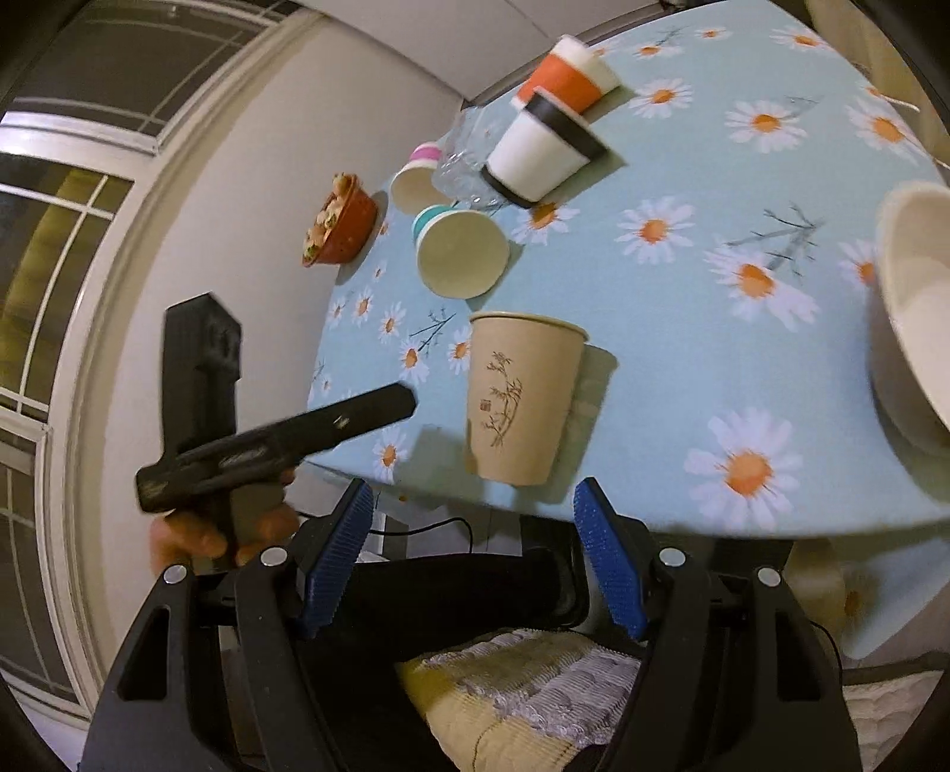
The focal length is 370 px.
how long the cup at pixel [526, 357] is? My estimate is 9.2 cm.
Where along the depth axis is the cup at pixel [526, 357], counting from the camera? The depth is 18.4 cm.
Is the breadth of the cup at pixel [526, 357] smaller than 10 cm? Yep.
